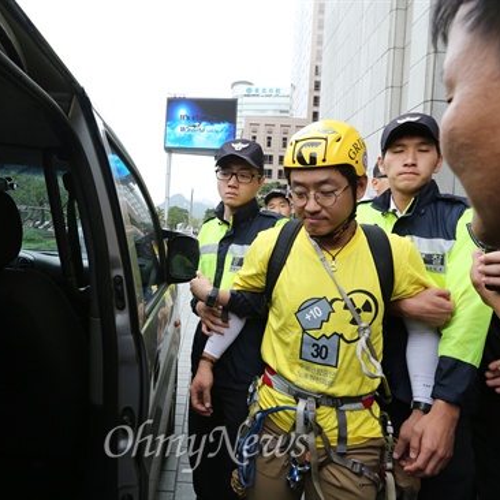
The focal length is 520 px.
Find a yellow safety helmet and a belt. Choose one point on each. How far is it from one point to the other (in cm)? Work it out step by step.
Yellow safety helmet: pixel (327, 146), depth ≈ 128.0 cm
Belt: pixel (318, 399), depth ≈ 121.9 cm
Gap across the image ≈ 60.8 cm
Depth gap = 128.0 - 121.9 = 6.1 cm
Total distance = sqrt(gap across the image^2 + depth gap^2) = sqrt(60.8^2 + 6.1^2) = 61.1 cm
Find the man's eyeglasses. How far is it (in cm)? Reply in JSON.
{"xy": [318, 197], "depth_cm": 128.3}
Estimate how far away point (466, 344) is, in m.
1.219
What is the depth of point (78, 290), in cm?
166.5
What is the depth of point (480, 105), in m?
0.576
